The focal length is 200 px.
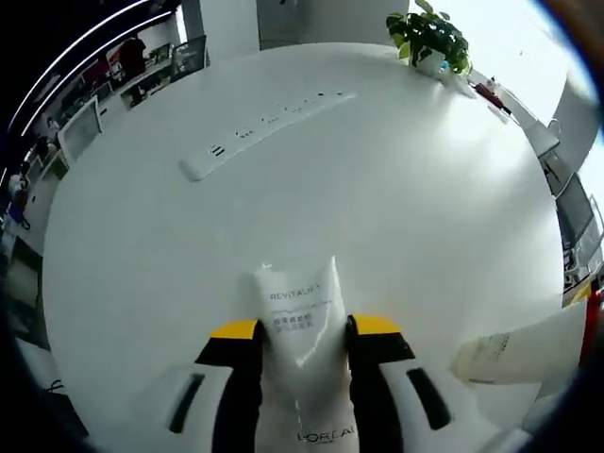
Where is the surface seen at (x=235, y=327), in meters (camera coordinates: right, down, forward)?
(-0.037, 0.052, 0.090)

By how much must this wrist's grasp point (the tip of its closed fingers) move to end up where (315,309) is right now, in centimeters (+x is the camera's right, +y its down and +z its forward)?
(0.8, -0.8, -2.7)

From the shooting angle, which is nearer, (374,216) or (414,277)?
(414,277)

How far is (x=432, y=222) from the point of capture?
0.16m

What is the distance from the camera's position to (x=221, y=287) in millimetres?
135

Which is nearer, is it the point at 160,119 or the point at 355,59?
the point at 160,119

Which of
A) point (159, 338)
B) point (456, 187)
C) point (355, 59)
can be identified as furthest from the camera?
point (355, 59)

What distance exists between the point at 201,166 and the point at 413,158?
0.826 feet

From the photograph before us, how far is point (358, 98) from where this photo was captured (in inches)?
11.14

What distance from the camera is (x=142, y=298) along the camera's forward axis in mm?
125

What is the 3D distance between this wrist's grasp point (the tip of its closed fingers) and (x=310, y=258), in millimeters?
36

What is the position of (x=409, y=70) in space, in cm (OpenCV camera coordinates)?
(37.7, -57.0, 48.1)

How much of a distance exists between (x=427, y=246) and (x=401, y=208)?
4.4 centimetres

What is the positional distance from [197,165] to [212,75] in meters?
0.45

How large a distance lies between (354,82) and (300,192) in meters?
0.33

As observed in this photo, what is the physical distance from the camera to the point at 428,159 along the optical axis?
0.21m

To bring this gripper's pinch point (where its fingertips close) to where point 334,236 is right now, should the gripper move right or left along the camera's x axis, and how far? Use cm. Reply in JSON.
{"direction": "right", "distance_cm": 2.5}

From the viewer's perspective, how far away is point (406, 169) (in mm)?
196

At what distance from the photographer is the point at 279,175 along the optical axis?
0.618ft

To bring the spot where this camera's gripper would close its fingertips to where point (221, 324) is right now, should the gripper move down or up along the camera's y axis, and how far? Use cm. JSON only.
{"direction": "down", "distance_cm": 2.0}

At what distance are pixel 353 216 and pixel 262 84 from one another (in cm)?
34.2

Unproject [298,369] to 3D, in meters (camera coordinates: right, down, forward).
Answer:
(-0.004, 0.072, 0.082)

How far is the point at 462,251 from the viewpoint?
0.484 ft

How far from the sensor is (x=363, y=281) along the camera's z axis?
138mm

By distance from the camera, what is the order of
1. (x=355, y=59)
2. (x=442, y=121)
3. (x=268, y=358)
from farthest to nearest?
(x=355, y=59) → (x=442, y=121) → (x=268, y=358)

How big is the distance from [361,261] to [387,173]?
10.4 cm

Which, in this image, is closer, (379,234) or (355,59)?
(379,234)
